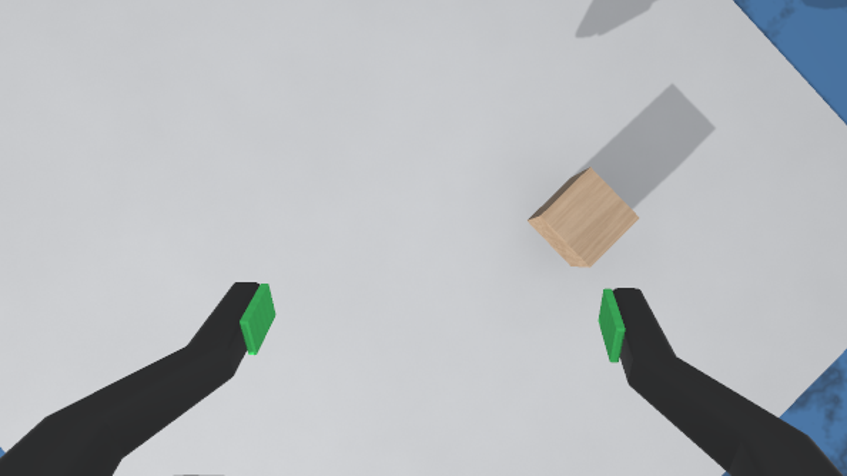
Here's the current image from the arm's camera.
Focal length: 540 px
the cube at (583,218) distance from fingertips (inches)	3.1
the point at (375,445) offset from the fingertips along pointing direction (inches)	1.0
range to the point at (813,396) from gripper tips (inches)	7.2
